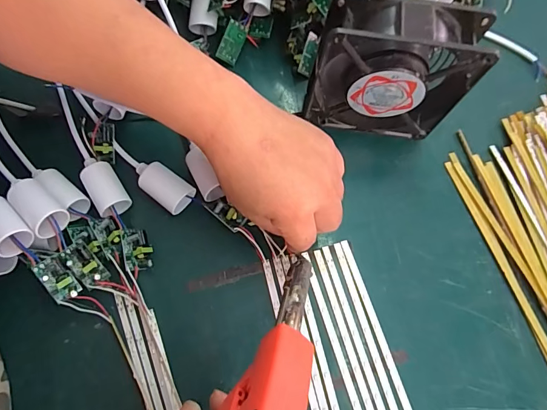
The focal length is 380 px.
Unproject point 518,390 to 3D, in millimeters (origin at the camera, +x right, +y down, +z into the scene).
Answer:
(199, 151, 317)

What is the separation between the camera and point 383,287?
335mm

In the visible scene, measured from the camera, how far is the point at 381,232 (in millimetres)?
354

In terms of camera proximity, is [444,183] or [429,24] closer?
[429,24]

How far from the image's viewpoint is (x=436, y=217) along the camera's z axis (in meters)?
0.364

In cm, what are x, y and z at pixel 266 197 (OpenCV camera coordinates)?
(-0.5, -0.5, 25.6)

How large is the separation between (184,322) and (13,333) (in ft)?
0.451

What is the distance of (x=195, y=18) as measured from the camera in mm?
385

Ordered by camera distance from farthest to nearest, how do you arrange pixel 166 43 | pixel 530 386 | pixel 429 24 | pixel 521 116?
pixel 521 116
pixel 530 386
pixel 429 24
pixel 166 43

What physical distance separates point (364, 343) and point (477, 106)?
26.9cm

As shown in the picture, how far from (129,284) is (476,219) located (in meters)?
0.316

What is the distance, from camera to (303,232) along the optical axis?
0.267m

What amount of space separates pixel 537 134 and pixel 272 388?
35.8 centimetres

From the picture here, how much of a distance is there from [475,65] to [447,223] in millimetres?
139

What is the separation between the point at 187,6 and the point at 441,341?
0.391 m

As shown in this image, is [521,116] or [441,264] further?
[521,116]

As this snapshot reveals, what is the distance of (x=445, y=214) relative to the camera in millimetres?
365

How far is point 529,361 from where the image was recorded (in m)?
0.326

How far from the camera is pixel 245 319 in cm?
31.4

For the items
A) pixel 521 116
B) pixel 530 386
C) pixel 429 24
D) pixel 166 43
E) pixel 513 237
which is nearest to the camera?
pixel 166 43

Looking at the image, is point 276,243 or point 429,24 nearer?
point 429,24

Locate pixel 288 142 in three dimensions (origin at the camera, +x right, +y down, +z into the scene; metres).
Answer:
(0.010, -0.043, 0.263)

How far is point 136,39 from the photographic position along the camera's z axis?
0.815 feet
